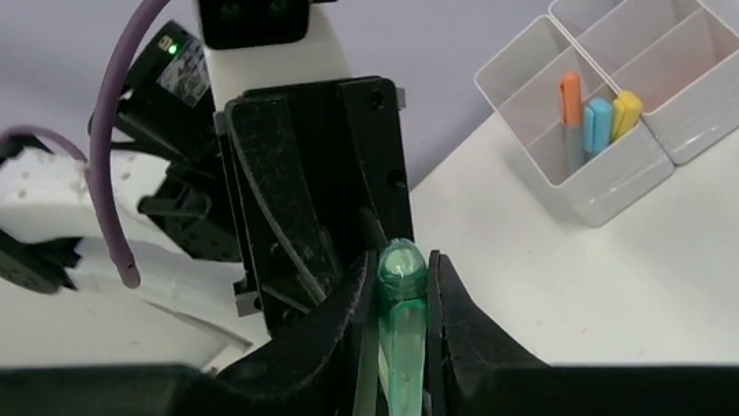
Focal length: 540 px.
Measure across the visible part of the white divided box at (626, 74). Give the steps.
Real size ≈ 18.9 cm
Edge pixels: (524, 148), (711, 14)
Size in pixels = sqrt((711 - 524)^2 + (148 - 14)^2) = 230 px
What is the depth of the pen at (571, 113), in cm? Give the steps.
Real size ≈ 8.8 cm
Edge pixels: (570, 73), (574, 171)
Size in pixels = sqrt((574 - 570)^2 + (171 - 73)^2) = 98 px
Distance = focal length * real size / size in pixels = 540 * 8.8 / 98 = 48.5 cm
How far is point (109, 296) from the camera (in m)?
0.830
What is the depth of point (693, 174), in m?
0.466
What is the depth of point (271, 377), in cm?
7.1
